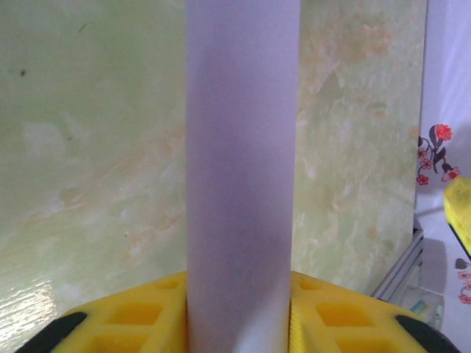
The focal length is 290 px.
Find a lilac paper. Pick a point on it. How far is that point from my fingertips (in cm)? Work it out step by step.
Where the fingertips would meet: pixel (238, 266), depth ≈ 9.5 cm
Lilac paper: pixel (243, 40), depth ≈ 5.8 cm
Forward = object depth − fingertip depth = 5.8 − 9.5 = -3.7 cm
Right of the fingertips ≈ 0.0 cm
Down from the fingertips ≈ -5.7 cm
Straight-line distance = √(forward² + right² + down²) = √((-3.7)² + 0.0² + (-5.7)²) = 6.8 cm
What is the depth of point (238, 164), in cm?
6.1
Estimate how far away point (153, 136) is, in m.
0.146
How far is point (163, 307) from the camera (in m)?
0.067
